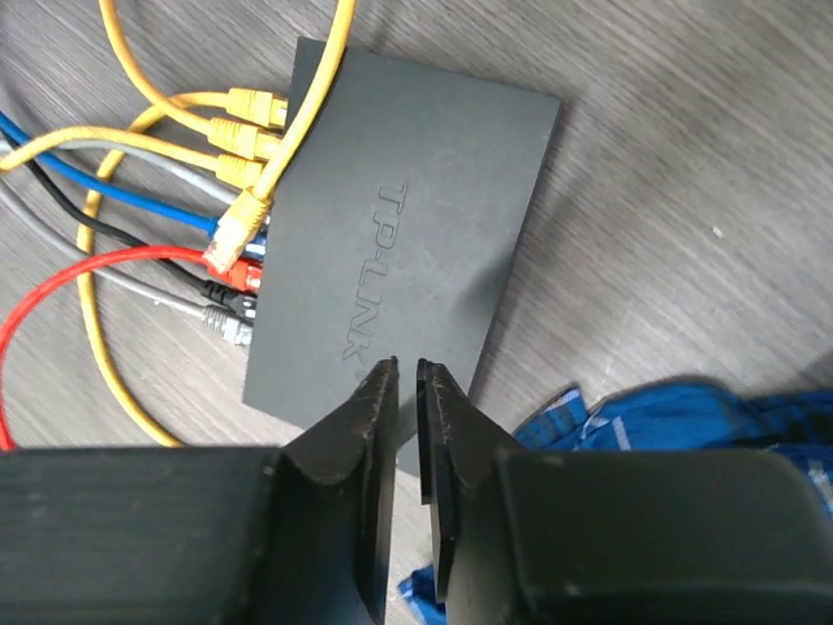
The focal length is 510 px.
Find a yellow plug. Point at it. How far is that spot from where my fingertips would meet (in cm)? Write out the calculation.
Where the fingertips would meet: at (408, 373), depth ~ 14.9 cm
Yellow plug: at (244, 139), depth ~ 21.0 cm
Forward = object depth - fingertip depth = 21.0 - 14.9 = 6.1 cm
Right of the fingertips ~ -6.9 cm
Down from the fingertips ~ -8.9 cm
Straight-line distance = sqrt(forward**2 + right**2 + down**2) = sqrt(6.1**2 + (-6.9)**2 + (-8.9)**2) = 12.8 cm
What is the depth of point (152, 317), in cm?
27.8
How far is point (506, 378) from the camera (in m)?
0.223
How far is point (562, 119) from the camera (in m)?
0.192
